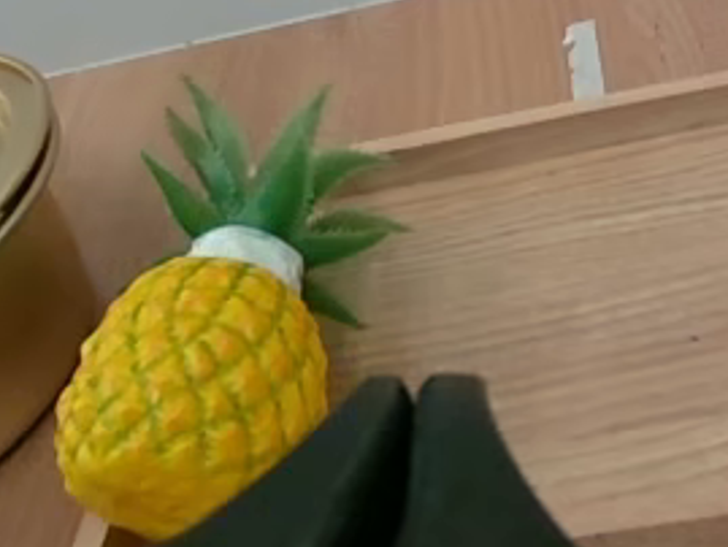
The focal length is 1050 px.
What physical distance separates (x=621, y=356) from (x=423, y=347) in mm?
57

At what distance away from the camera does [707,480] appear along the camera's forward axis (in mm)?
235

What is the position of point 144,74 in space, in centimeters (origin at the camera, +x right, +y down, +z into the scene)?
(-10.1, -9.4, 50.4)

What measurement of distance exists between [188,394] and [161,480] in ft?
0.061

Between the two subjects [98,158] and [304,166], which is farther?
[98,158]

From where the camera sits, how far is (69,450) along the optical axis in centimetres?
24.3

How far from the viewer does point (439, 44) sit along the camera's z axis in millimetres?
437

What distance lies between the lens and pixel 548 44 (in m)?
0.410

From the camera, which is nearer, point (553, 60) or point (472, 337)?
point (472, 337)

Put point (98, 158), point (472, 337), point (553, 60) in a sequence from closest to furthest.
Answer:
1. point (472, 337)
2. point (553, 60)
3. point (98, 158)

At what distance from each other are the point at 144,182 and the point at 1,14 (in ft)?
0.473

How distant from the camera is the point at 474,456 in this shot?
9.7cm

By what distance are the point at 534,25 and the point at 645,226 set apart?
15.2 cm

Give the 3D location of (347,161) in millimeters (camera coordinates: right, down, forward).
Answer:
(-4, -34, 320)

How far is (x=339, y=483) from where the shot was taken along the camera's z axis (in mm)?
90

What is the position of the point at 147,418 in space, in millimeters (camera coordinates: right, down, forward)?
(-44, 29, 234)

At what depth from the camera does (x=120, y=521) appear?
24.9cm

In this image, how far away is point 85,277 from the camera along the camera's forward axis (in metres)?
0.367

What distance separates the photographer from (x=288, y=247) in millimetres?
283

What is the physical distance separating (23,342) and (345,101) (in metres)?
0.161

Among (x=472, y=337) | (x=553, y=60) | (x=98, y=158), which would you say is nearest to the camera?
(x=472, y=337)

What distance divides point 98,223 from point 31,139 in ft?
0.326
